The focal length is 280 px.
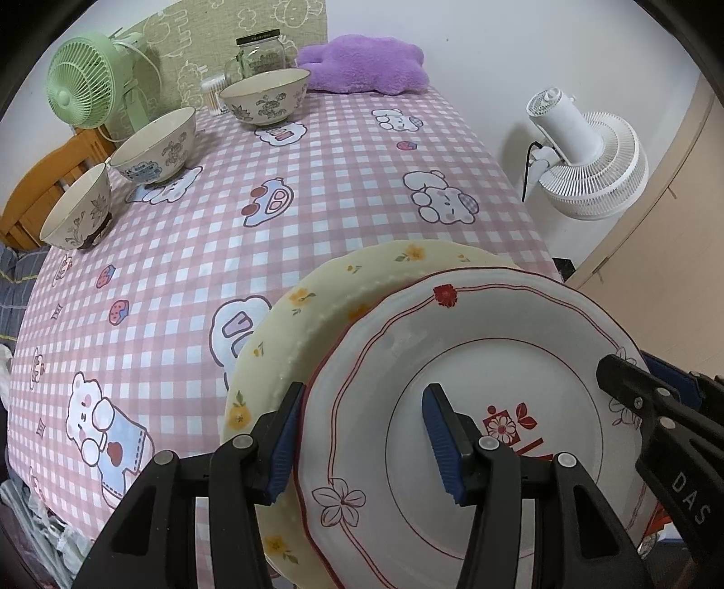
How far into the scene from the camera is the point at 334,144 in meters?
0.267

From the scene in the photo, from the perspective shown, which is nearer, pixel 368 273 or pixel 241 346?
pixel 368 273

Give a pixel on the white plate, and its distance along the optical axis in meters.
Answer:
(492, 362), 0.124 meters

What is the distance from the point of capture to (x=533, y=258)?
201 millimetres

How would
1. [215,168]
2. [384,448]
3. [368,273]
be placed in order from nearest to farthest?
[384,448]
[368,273]
[215,168]

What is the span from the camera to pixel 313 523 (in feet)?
0.242

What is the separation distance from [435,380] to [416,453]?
0.034 metres

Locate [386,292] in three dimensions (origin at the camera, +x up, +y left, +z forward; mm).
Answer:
(12, -10, 136)

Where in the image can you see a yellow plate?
[316, 308]

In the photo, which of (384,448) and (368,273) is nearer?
(384,448)

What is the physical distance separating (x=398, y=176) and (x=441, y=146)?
9.4 cm

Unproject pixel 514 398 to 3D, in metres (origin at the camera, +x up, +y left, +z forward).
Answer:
(-0.039, -0.072, 0.116)

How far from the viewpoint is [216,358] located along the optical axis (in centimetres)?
16.1

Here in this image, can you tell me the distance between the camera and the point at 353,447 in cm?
9.8

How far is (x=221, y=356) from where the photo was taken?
0.529 ft

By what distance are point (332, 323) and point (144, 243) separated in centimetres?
23.2

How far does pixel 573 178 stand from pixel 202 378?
628mm

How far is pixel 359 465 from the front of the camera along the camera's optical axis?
3.77 inches

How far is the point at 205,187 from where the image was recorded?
9.37 inches
